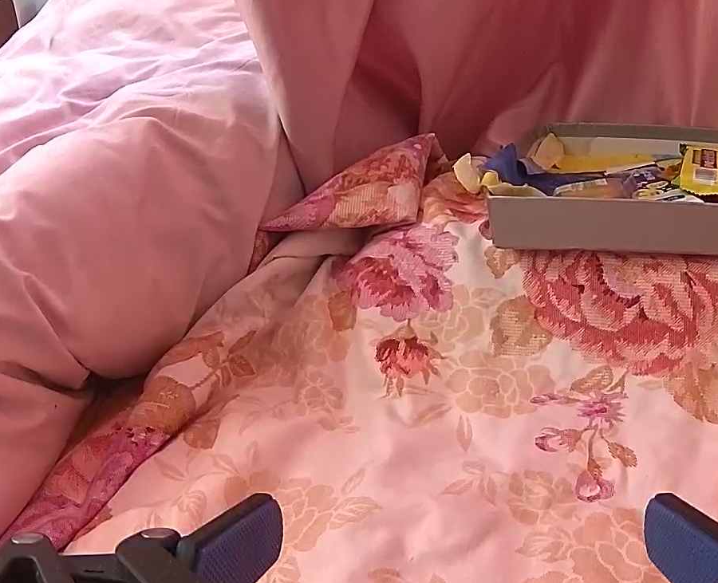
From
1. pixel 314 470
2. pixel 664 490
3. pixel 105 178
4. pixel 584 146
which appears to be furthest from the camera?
pixel 584 146

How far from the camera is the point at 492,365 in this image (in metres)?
0.368

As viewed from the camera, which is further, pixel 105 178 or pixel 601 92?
pixel 601 92

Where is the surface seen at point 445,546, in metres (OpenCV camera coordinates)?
(0.037, 0.116, 0.251)

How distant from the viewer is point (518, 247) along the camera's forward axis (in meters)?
0.374

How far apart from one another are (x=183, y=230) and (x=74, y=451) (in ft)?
0.557

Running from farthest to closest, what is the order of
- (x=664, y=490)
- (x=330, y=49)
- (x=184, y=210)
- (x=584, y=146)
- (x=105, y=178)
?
(x=584, y=146) → (x=330, y=49) → (x=184, y=210) → (x=105, y=178) → (x=664, y=490)

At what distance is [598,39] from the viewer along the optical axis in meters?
0.546

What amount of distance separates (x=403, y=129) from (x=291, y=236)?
16.5cm

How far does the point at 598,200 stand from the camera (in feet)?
1.085

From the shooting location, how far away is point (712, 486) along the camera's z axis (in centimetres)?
24.3

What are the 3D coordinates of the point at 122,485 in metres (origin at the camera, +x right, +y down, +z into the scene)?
(-0.145, 0.110, 0.323)

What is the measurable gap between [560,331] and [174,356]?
0.854 feet

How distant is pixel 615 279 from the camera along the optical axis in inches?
13.91

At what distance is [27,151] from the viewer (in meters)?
0.424

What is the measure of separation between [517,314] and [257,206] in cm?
21.1

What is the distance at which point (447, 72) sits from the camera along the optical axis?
51.7 cm

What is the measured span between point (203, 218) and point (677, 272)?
32.5 cm

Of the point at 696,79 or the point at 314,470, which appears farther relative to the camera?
the point at 696,79

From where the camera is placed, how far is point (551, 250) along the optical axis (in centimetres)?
37.8

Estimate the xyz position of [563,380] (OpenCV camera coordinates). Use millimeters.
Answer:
(124, 53, 344)

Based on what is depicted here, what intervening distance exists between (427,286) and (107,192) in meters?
0.230
